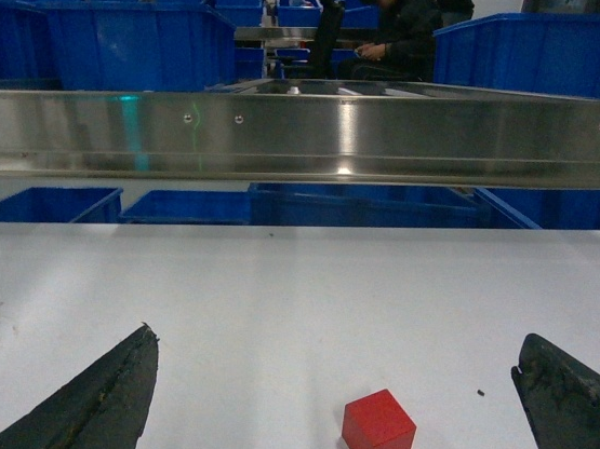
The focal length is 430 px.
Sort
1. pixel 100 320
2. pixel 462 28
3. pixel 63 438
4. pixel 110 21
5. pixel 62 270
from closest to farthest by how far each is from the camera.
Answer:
pixel 63 438
pixel 100 320
pixel 62 270
pixel 110 21
pixel 462 28

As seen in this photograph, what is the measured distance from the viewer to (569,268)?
0.52m

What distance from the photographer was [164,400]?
0.33 m

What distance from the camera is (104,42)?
90.8cm

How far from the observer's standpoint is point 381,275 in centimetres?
49.2

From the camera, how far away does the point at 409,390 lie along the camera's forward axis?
34.3 cm

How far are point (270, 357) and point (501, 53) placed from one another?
0.86 m

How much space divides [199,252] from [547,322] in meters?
0.39

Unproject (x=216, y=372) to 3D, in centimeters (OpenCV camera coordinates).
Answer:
(-6.9, 12.5, 35.7)

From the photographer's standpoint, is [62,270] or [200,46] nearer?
[62,270]

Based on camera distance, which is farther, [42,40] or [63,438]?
[42,40]

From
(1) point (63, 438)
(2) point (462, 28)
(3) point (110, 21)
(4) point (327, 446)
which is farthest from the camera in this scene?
(2) point (462, 28)

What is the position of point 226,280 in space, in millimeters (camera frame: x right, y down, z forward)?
(-80, 62, 474)

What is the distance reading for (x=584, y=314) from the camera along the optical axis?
1.448ft

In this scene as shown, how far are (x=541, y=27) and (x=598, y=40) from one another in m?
0.12

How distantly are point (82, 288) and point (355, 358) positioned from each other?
29.4 centimetres

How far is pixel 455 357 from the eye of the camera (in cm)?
37.8

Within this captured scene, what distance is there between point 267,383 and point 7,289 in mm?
308

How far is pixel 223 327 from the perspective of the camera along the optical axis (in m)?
0.41

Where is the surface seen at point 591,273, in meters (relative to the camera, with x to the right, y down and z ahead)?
(0.347, 0.059, 0.513)

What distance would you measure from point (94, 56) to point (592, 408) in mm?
1043

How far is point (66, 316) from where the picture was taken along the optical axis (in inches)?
16.36

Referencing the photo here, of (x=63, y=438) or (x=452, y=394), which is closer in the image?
(x=63, y=438)
